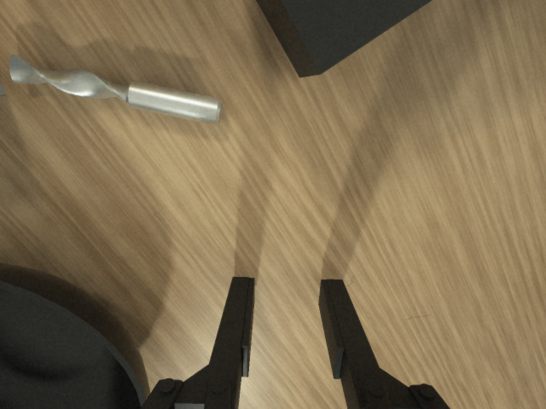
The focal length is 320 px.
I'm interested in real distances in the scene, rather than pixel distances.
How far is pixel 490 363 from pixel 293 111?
0.591 feet

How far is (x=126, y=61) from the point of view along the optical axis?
4.70 inches

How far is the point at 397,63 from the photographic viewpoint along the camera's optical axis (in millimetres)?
122

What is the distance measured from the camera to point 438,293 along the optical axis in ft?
0.528

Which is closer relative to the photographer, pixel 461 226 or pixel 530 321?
pixel 461 226

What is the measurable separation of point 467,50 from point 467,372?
0.171m

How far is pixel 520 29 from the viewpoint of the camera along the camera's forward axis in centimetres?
11.8

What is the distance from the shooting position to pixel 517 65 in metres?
0.123

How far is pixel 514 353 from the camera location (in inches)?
6.96

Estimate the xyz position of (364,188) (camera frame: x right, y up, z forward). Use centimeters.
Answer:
(4.1, 0.7, 14.0)

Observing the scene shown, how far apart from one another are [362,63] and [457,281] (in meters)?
0.116

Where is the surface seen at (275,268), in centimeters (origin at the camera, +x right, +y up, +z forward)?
(0.1, -3.1, 15.4)

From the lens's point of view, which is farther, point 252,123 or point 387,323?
point 387,323

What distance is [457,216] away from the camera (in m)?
0.146

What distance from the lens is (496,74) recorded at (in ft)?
0.407

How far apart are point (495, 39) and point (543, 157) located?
0.056m

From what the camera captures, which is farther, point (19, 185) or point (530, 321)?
point (530, 321)

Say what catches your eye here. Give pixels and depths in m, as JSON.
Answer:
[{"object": "bowl", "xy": [62, 348], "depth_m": 0.163}]
